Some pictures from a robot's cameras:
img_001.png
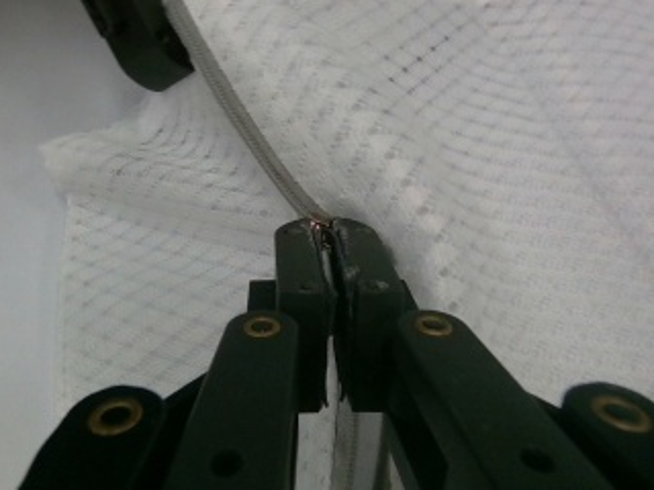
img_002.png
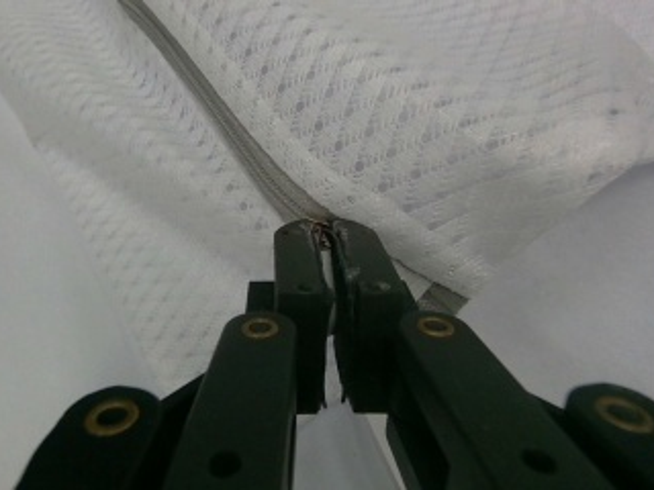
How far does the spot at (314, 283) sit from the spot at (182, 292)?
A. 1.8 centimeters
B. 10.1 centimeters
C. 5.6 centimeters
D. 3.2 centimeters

C

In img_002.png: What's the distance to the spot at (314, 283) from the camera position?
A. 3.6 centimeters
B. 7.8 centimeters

B

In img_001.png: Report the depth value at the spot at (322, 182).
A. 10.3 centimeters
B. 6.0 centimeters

A

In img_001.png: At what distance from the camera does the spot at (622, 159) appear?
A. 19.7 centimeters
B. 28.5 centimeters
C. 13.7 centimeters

C

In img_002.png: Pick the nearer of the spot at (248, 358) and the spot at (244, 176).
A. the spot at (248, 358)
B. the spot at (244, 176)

A

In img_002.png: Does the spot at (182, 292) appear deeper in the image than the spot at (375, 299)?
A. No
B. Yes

B

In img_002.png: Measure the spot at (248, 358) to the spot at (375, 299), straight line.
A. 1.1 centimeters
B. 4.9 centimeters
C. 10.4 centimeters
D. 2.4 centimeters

D

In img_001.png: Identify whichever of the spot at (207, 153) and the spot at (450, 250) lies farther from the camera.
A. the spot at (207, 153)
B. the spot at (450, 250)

A

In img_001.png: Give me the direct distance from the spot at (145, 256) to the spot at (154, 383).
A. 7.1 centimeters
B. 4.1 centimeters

B

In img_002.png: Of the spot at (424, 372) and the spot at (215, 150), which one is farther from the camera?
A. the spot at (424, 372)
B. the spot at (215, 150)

B

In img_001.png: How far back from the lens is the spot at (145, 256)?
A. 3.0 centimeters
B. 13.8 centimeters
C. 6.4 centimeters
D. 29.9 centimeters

B

